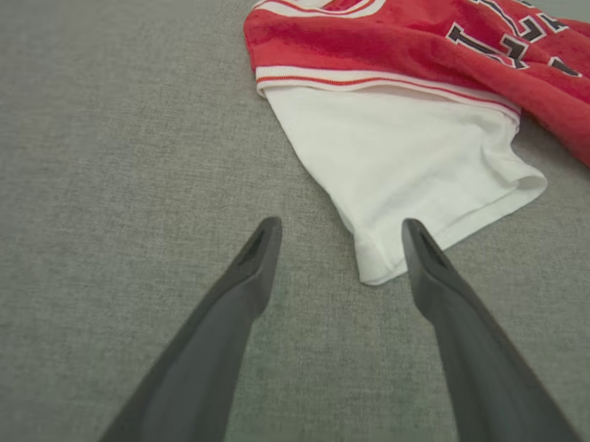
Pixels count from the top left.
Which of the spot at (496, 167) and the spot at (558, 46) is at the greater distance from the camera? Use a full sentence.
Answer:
Given the spot at (496, 167) and the spot at (558, 46), the farther one from the lens is the spot at (558, 46).
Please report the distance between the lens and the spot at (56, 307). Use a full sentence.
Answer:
The estimated depth of the spot at (56, 307) from the camera is 4.7 in.
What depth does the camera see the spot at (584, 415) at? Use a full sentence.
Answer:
The photo places the spot at (584, 415) at a depth of 4.4 in.
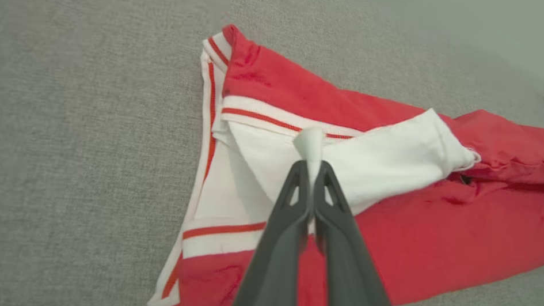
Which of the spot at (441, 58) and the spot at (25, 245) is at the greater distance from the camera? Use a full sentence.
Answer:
Given the spot at (441, 58) and the spot at (25, 245), the farther one from the lens is the spot at (441, 58).
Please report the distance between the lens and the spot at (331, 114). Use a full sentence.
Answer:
The estimated depth of the spot at (331, 114) from the camera is 7.3 in.
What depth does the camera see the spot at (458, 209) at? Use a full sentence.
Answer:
The photo places the spot at (458, 209) at a depth of 8.0 in.
